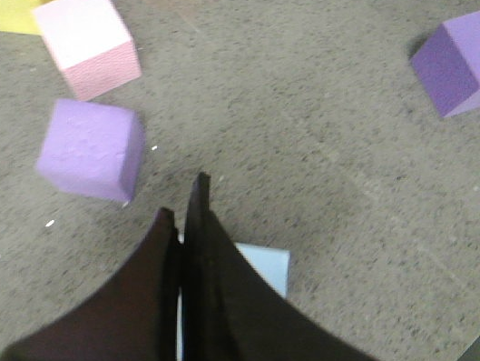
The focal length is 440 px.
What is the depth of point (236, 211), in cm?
35.8
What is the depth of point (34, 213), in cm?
36.0
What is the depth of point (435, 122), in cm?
37.9
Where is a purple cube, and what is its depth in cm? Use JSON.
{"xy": [92, 152], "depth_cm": 31.4}
